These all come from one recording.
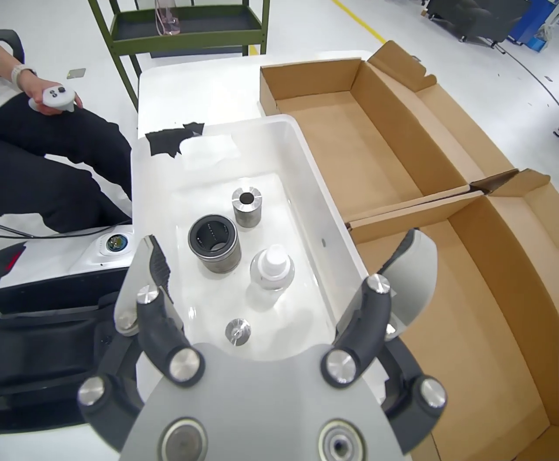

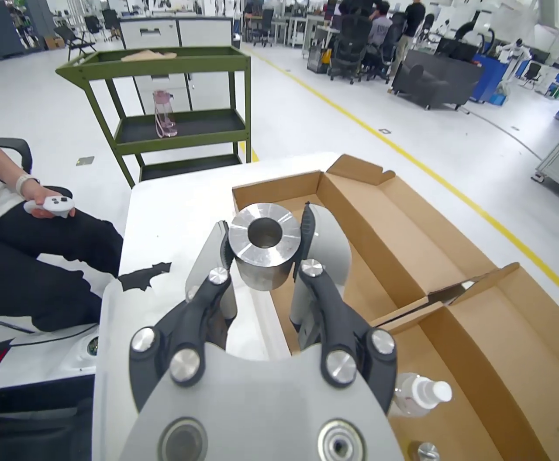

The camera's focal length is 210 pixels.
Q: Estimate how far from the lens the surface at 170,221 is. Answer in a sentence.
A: The distance between the lens and the surface at 170,221 is 45.4 cm.
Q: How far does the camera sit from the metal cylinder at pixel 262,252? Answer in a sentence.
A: Relative to the camera, the metal cylinder at pixel 262,252 sits at a depth of 10.6 cm.
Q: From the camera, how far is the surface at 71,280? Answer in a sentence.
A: From the viewpoint of this photo, the surface at 71,280 is 50.3 cm away.
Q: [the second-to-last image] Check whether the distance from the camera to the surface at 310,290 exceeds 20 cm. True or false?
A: True.
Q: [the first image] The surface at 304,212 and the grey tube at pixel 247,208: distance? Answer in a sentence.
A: The surface at 304,212 and the grey tube at pixel 247,208 are 7.8 cm apart.
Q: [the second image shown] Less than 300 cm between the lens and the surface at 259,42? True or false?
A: False.
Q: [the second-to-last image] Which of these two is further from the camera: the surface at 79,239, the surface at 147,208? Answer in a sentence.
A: Of the surface at 79,239 and the surface at 147,208, the one farther from the camera is the surface at 79,239.
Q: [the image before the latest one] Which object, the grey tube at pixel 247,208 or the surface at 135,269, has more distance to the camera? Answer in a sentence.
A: Ranking the grey tube at pixel 247,208 and the surface at 135,269 by depth, the farther comes out as the grey tube at pixel 247,208.
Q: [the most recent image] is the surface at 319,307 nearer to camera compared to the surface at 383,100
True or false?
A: True.
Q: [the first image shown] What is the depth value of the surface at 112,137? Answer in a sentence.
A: The photo places the surface at 112,137 at a depth of 56.4 cm.
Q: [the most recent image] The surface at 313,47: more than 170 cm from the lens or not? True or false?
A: True.
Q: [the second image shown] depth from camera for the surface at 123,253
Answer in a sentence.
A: In camera coordinates, the surface at 123,253 has a depth of 39.6 cm.
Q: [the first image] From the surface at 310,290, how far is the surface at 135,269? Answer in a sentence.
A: Between the surface at 310,290 and the surface at 135,269, the distance is 21.7 cm.
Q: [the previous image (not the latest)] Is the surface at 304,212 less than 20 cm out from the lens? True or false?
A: False.
